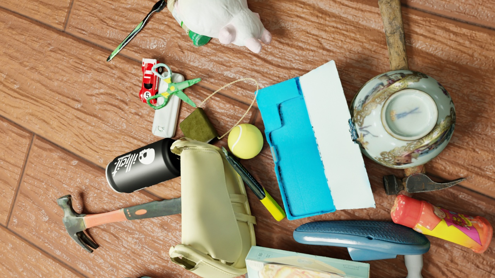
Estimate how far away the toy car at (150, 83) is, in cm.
73.5
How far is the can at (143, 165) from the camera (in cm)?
70.8
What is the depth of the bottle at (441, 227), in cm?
55.2
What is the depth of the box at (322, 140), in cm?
61.4
